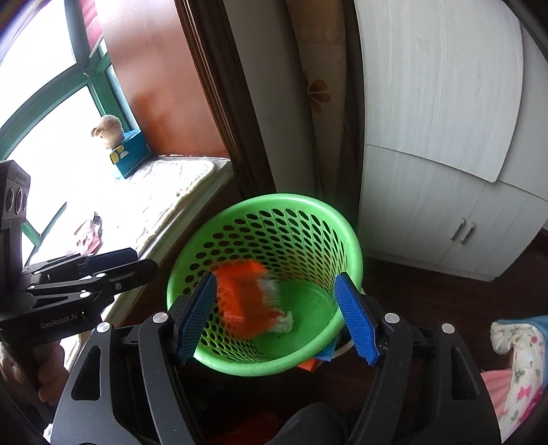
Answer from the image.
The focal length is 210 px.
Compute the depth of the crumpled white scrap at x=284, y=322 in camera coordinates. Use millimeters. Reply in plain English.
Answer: From the look of it, the crumpled white scrap at x=284, y=322 is 396 mm from the camera.
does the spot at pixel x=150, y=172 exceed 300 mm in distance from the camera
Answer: yes
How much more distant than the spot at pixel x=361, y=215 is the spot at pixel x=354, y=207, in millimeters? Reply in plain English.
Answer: The depth of the spot at pixel x=354, y=207 minus the depth of the spot at pixel x=361, y=215 comes out to 168 mm.
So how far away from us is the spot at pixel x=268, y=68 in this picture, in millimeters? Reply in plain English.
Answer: Along the camera's viewing axis, the spot at pixel x=268, y=68 is 370 mm out.
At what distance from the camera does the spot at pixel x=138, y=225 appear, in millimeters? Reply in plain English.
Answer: In this image, the depth of the spot at pixel x=138, y=225 is roughly 300 mm.
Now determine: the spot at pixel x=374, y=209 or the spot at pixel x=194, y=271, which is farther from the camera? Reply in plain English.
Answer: Comparing the spot at pixel x=374, y=209 with the spot at pixel x=194, y=271, the object at greater depth is the spot at pixel x=374, y=209.
